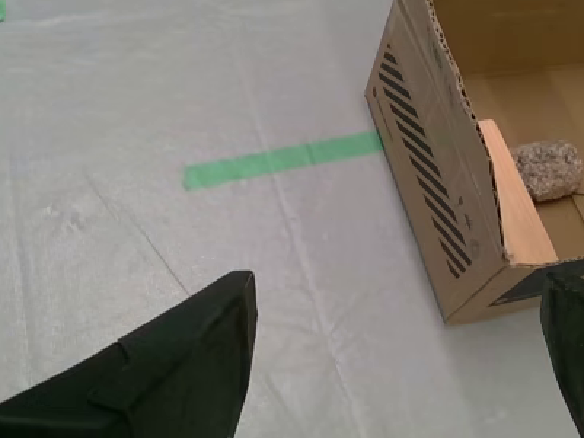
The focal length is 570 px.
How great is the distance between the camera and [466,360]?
370mm

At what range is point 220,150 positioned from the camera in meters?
0.423

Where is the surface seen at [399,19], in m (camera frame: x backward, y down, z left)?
(-0.356, -0.127, -0.069)

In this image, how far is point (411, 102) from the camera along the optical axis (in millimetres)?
365

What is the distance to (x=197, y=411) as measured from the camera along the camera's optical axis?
0.078 m

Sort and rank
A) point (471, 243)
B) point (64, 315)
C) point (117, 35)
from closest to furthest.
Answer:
1. point (471, 243)
2. point (64, 315)
3. point (117, 35)

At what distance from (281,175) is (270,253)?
63 mm

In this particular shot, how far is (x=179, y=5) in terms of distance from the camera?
1.586 ft

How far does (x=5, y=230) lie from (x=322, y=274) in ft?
0.666

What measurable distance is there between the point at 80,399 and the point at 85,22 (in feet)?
1.507

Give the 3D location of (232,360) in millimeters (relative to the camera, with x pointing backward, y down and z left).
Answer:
(-91, 22, 9)

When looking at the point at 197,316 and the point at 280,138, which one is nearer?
the point at 197,316

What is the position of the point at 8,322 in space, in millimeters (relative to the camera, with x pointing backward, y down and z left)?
(-350, 60, 164)

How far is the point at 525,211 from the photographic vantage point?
0.373 m

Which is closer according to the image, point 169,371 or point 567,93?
point 169,371

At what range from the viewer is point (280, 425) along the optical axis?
13.51 inches

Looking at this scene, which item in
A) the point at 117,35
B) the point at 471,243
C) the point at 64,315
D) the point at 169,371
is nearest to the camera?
the point at 169,371

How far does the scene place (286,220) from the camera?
403 millimetres

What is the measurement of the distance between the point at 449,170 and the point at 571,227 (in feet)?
0.499

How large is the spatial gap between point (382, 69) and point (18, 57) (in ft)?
0.887

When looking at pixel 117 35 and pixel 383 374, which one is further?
pixel 117 35

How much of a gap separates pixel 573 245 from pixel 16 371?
1.228 ft

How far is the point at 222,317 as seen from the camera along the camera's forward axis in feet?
0.280
